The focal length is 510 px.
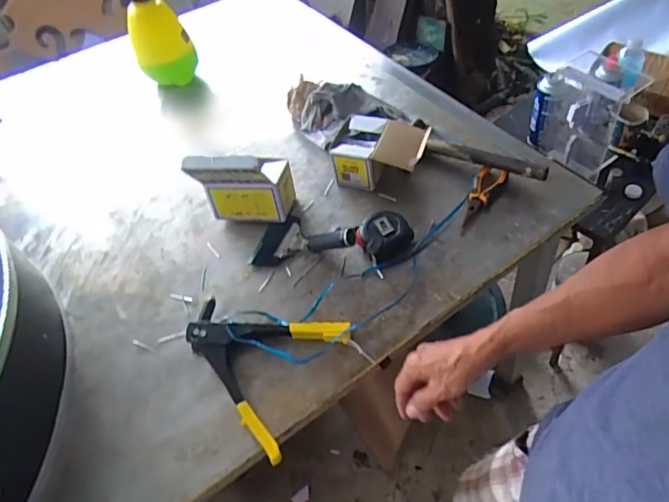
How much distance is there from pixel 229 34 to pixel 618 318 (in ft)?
4.096

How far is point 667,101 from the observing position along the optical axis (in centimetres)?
118.8

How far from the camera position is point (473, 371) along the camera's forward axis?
57.8 cm

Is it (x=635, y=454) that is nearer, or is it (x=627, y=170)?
(x=635, y=454)

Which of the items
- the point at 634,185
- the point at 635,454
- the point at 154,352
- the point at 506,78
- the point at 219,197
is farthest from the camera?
the point at 506,78

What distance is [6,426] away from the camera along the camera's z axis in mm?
635

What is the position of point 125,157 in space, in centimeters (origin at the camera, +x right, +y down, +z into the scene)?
(-54.6, -24.8, 139.5)

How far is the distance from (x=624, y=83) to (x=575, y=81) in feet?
0.540

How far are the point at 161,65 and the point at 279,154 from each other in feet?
1.318

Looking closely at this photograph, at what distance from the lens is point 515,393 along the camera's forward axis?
4.614ft

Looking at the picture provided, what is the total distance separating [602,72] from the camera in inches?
43.66

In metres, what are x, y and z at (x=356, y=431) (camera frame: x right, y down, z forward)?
(0.065, 0.485, 1.428)

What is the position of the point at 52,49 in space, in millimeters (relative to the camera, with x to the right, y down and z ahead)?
(-1023, -741, 1934)

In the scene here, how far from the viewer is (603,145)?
1076mm

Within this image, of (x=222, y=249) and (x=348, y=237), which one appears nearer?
(x=348, y=237)

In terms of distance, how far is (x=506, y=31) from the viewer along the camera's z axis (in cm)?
249.0

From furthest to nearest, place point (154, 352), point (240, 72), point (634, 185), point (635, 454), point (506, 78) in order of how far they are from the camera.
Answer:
1. point (506, 78)
2. point (240, 72)
3. point (634, 185)
4. point (154, 352)
5. point (635, 454)

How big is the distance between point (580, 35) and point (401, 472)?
1.326 meters

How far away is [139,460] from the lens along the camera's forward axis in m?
0.702

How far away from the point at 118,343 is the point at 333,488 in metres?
0.798

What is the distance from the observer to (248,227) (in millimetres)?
919

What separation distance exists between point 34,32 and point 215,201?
1.472 m
